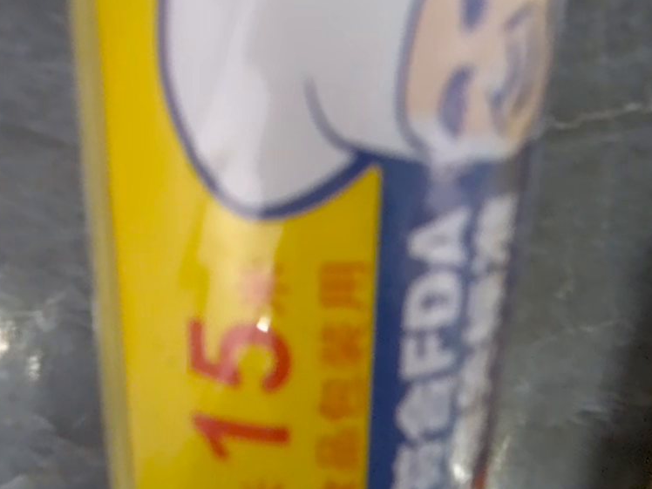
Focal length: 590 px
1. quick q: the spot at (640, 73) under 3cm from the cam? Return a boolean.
false
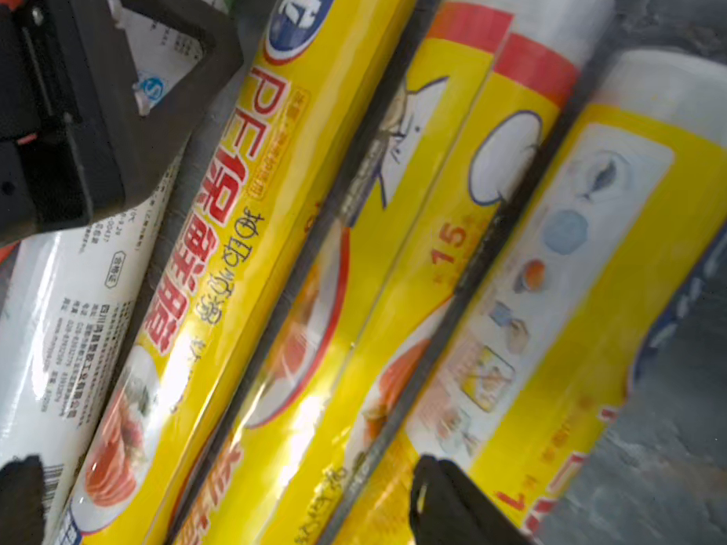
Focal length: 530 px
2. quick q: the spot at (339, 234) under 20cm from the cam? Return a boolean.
true
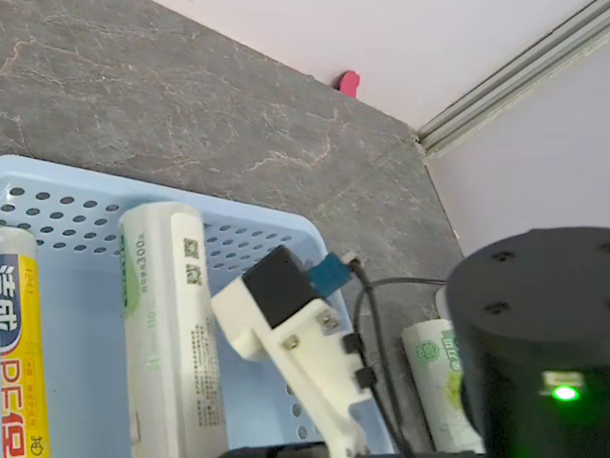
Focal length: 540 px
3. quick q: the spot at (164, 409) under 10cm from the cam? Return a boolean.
false
